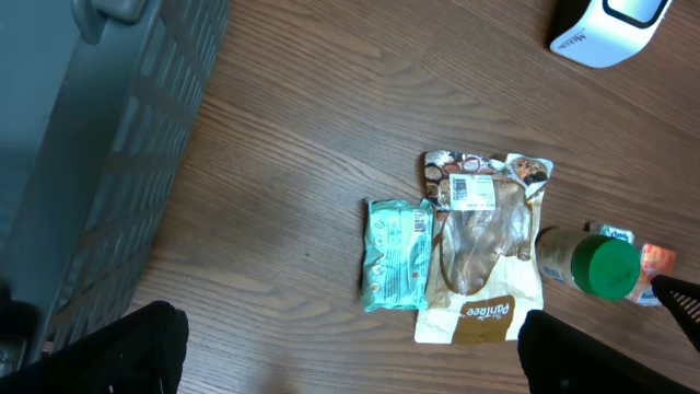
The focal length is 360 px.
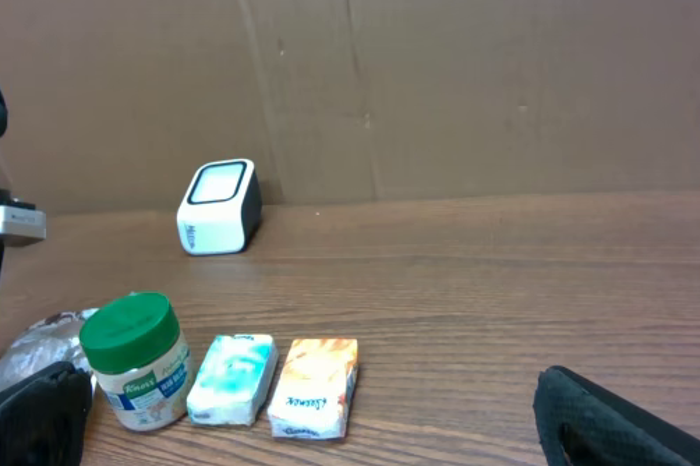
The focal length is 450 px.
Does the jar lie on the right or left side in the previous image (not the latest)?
right
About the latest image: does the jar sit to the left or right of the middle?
left
